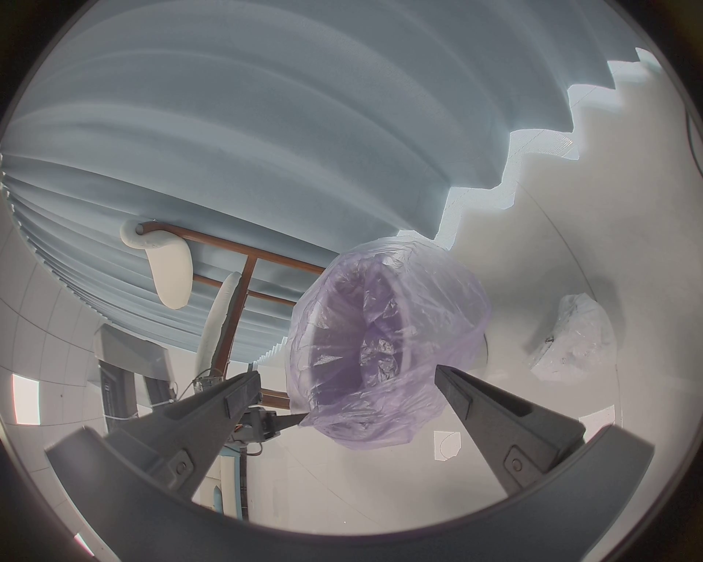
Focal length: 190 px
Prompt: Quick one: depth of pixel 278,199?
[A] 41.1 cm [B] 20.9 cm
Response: A

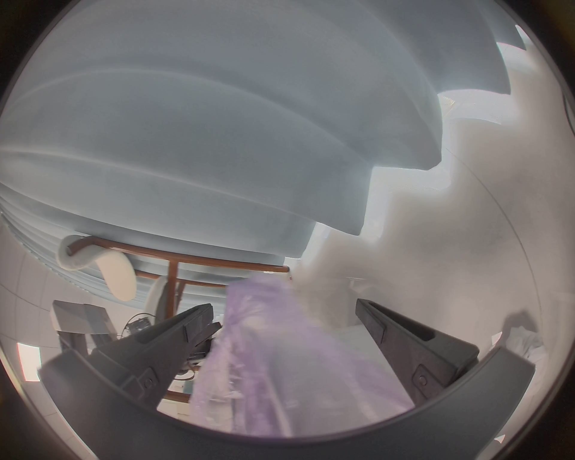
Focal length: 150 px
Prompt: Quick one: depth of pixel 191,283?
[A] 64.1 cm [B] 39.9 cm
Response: A

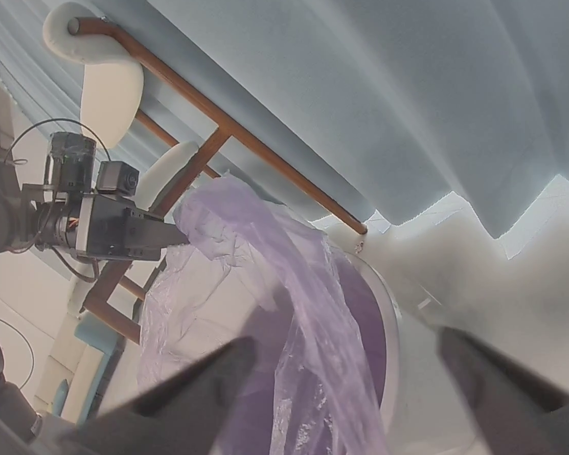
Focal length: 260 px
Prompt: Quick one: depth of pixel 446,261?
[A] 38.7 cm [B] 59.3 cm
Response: A

